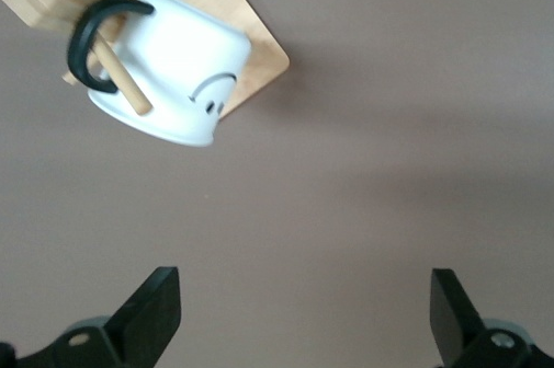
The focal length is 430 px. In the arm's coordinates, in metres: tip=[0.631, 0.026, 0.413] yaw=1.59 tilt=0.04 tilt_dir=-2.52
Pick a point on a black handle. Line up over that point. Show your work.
Black handle: at (99, 11)
Going straight down, the gripper lands at: (332, 158)
Error right in the picture ≈ -0.130 m
Error up in the picture ≈ 0.131 m
Picture right, in the arm's axes = (cos(yaw), sin(yaw)) = (cos(1.59), sin(1.59)) = (-0.019, 1.000)
Picture up, in the arm's axes = (-sin(yaw), cos(yaw)) = (-1.000, -0.019)
Move = error right * picture right + error up * picture up = -0.130 * (-0.019, 1.000) + 0.131 * (-1.000, -0.019) = (-0.129, -0.132) m
Target = tip + move = (0.631, 0.026) + (-0.129, -0.132) = (0.502, -0.106) m
Length of the move = sqrt((-0.129)^2 + (-0.132)^2) = 0.185 m
Lined up to begin with (within 0.02 m)? 0.185 >= 0.02, so no
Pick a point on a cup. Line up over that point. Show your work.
Cup: at (187, 57)
Going straight down, the gripper lands at: (332, 158)
Error right in the picture ≈ -0.086 m
Error up in the picture ≈ 0.105 m
Picture right, in the arm's axes = (cos(yaw), sin(yaw)) = (cos(1.59), sin(1.59)) = (-0.019, 1.000)
Picture up, in the arm's axes = (-sin(yaw), cos(yaw)) = (-1.000, -0.019)
Move = error right * picture right + error up * picture up = -0.086 * (-0.019, 1.000) + 0.105 * (-1.000, -0.019) = (-0.103, -0.088) m
Target = tip + move = (0.631, 0.026) + (-0.103, -0.088) = (0.528, -0.062) m
Length of the move = sqrt((-0.103)^2 + (-0.088)^2) = 0.135 m
Lined up to begin with (within 0.02 m)? 0.135 >= 0.02, so no
